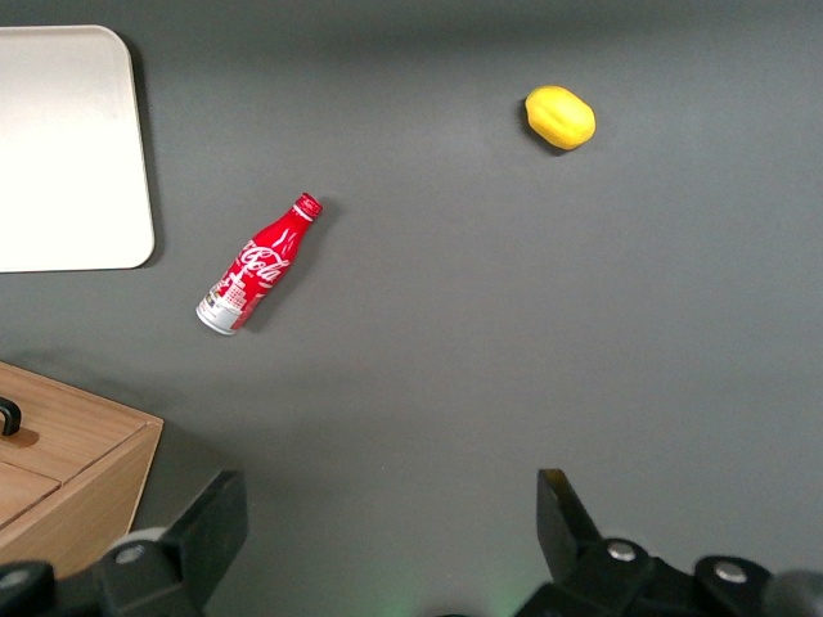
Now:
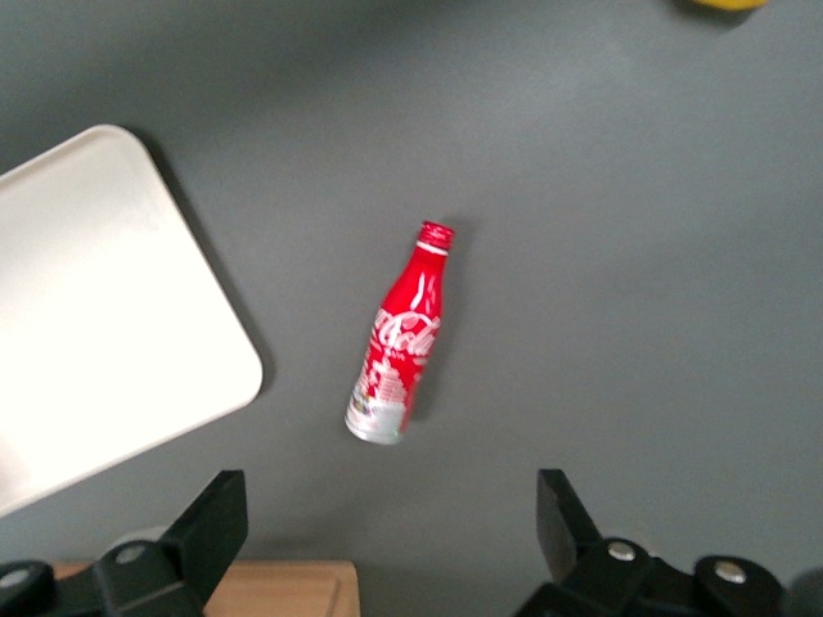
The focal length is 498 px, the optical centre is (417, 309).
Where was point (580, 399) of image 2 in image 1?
[369, 360]
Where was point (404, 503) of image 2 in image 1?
[218, 387]
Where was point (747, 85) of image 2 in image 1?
[549, 196]
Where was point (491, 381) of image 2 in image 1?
[313, 323]
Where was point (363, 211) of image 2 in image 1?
[269, 168]
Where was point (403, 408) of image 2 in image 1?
[239, 311]
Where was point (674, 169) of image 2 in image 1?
[485, 229]
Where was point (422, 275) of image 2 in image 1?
[288, 228]
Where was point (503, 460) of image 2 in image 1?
[300, 383]
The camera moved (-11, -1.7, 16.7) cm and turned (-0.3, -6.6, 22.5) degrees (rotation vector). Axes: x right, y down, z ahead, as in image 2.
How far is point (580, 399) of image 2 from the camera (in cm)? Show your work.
In image 1: (369, 360)
Lens distortion: small
With the camera's turn undone = (369, 360) rotated by (0.3, 6.6, -22.5) degrees = (448, 361)
Parallax in x = 448 - 580 = -132 px
Pixels from centre = 448 - 417 = 31 px
Depth = (focal length × move right - pixels from centre × move ahead) / parallax = (498 × (-11) - 31 × 16.7) / (-132) = (-5478 - 517.7) / (-132) = -5995.7 / (-132) = 45.4 cm
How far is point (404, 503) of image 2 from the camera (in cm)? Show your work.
In image 1: (218, 387)
Lens distortion: small
With the camera's turn undone = (218, 387) rotated by (0.3, 6.6, -22.5) degrees = (323, 439)
Parallax in x = 323 - 404 = -81 px
Pixels from centre = 323 - 417 = -94 px
Depth = (focal length × move right - pixels from centre × move ahead) / parallax = (498 × (-11) - (-94) × 16.7) / (-81) = (-5478 - (-1569.8)) / (-81) = -3908.2 / (-81) = 48.2 cm
